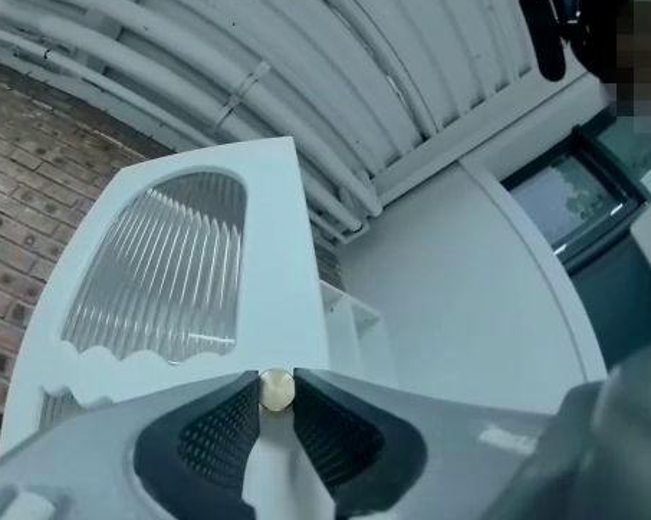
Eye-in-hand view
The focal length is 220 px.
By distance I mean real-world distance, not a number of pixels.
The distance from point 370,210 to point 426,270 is 18 inches.
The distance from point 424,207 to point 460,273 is 20 inches.
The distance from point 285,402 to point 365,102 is 58 inches.
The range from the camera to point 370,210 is 49 inches.
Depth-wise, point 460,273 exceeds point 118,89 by 25 inches.
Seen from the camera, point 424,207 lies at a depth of 55 inches.
